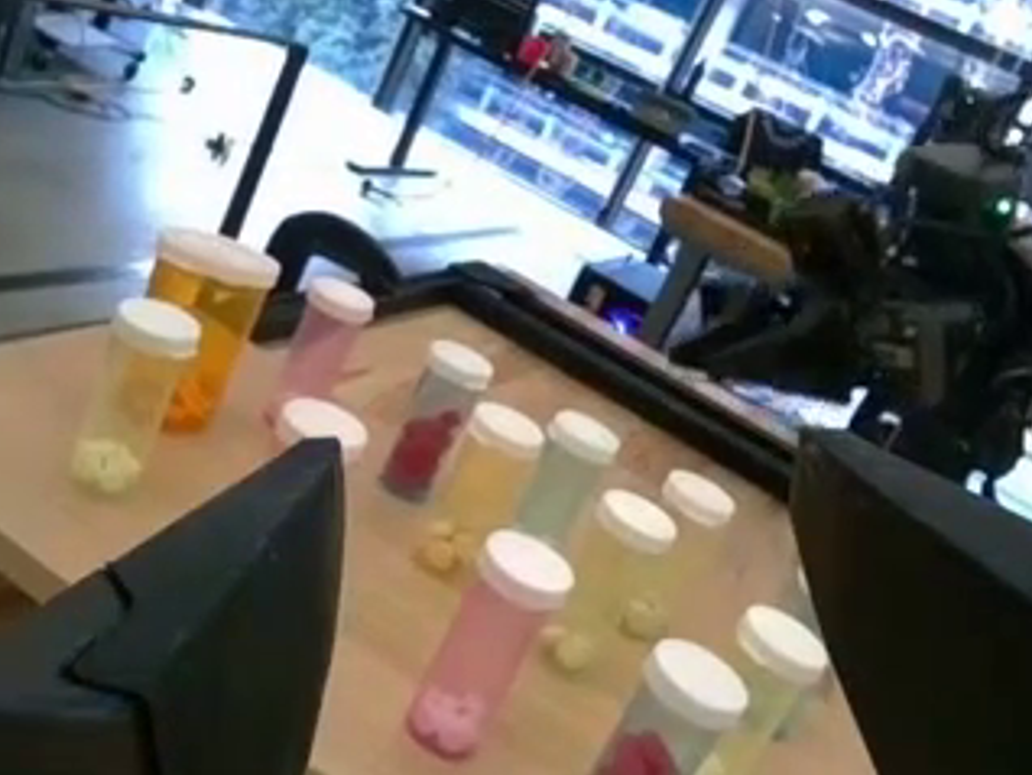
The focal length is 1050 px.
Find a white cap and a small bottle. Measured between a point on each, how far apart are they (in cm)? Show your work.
White cap: at (696, 682), depth ≈ 27.0 cm
Small bottle: at (520, 575), depth ≈ 28.0 cm
Offset across the image ≈ 5.1 cm
Depth offset = 28.0 − 27.0 = 1.0 cm
Straight-line distance = √(offset across the image² + depth offset²) = √(5.1² + 1.0²) = 5.2 cm
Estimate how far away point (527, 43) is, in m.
3.996
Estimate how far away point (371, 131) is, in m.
4.288
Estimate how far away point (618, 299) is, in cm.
263.7
